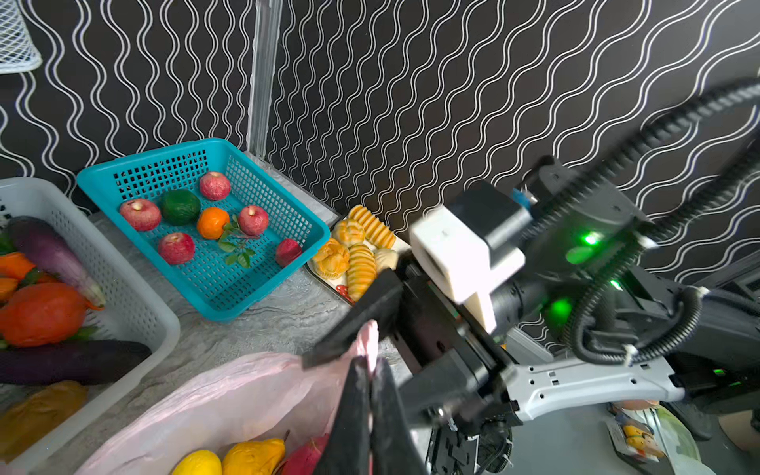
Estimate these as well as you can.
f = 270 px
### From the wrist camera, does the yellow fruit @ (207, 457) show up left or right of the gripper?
left

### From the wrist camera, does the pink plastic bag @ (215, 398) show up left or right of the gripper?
left

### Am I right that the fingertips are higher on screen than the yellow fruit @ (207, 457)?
yes

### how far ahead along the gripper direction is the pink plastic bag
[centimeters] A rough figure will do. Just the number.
8

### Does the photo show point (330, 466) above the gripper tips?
no

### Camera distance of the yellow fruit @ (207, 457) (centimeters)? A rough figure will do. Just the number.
30

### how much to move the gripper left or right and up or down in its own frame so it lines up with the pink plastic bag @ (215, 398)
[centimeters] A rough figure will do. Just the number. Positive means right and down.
(-14, 14)

